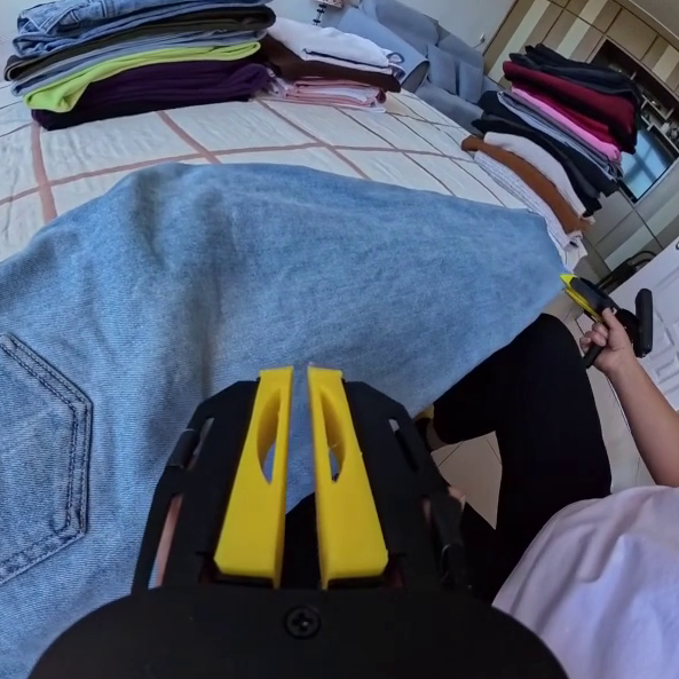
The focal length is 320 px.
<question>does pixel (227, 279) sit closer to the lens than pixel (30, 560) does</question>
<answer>no</answer>
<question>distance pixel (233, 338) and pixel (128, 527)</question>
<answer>around 145 millimeters</answer>
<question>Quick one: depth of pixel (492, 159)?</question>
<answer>around 827 millimeters</answer>
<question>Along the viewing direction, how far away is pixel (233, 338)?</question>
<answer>around 224 millimeters</answer>
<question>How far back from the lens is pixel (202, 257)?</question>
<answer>around 223 millimeters</answer>
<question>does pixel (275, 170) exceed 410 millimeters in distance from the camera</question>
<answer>no</answer>
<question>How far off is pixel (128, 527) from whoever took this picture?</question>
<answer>around 136 millimeters</answer>
